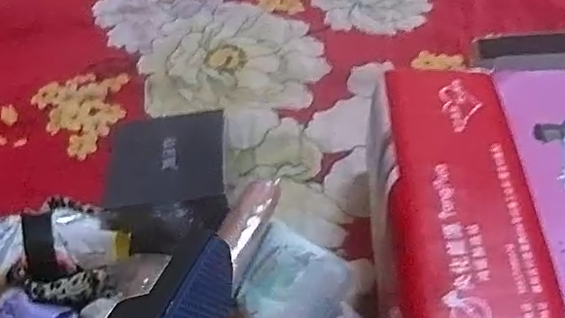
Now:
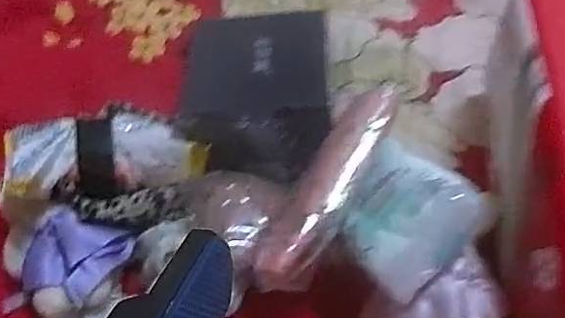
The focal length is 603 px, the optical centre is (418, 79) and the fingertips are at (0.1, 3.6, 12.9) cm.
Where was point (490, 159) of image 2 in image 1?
[370, 228]
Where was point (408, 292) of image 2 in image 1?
out of view
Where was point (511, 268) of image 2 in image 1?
out of view
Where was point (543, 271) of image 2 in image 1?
out of view
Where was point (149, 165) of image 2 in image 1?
[83, 253]
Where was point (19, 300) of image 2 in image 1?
out of view
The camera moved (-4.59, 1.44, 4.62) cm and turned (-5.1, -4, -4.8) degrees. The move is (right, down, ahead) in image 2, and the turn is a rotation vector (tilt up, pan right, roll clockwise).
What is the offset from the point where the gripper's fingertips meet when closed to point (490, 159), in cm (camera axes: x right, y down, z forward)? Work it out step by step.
In image 1: (370, 228)
Lens distortion: small
With the camera's turn undone = (370, 228) rotated by (5.1, 4, 4.8) degrees = (403, 169)
Parallax in x = 403 - 490 = -87 px
Pixels from centre = 403 - 418 = -15 px
Depth = (focal length · move right - pixels from centre · move ahead) / parallax = (603 · (-4.59) - (-15) · 4.62) / (-87) = (-2767.77 - (-69.3)) / (-87) = -2698.47 / (-87) = 31.0 cm
Right of the camera = (x - centre x) · depth / focal length = (490 - 418) · 31.0 / 603 = 3.7 cm
Down from the camera = (y - centre y) · depth / focal length = (159 - 79) · 31.0 / 603 = 4.1 cm
Offset = (right, down, depth) - fingertips = (3.7, 4.1, 31.0) - (0.1, 3.6, 12.9) = (3.6, 0.5, 18.1) cm
Between the fingers? no
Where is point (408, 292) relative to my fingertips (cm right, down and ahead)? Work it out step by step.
In image 1: out of view, so can't triangulate
Depth ≈ 22.1 cm
Right of the camera ≈ -0.4 cm
Down from the camera ≈ 8.2 cm
Offset = (right, down, depth) - fingertips = (-0.4, 8.2, 22.1) - (0.1, 3.6, 12.9) = (-0.5, 4.6, 9.2) cm
Between the fingers? no
